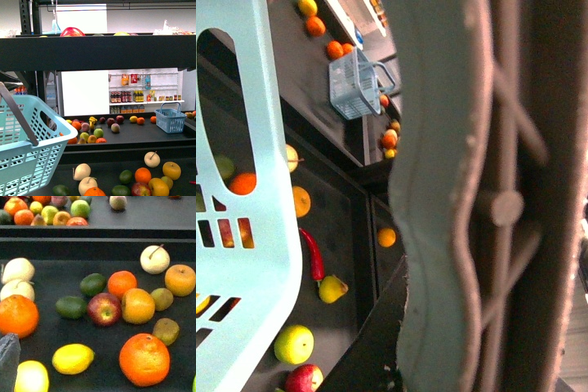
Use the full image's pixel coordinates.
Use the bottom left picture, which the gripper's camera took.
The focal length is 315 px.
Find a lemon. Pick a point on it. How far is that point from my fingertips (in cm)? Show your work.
Where the fingertips would meet: at (143, 346), depth ≈ 10.0 cm
Lemon: at (72, 358), depth ≈ 61.8 cm
Ahead = object depth - fingertip depth = 61.8 - 10.0 = 51.8 cm
Right of the fingertips ≈ -9.8 cm
Down from the fingertips ≈ 14.0 cm
Total distance = √(ahead² + right² + down²) = √(51.8² + (-9.8)² + 14.0²) = 54.5 cm
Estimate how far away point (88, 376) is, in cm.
63.2
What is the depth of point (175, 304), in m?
0.85
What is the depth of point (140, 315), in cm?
74.6
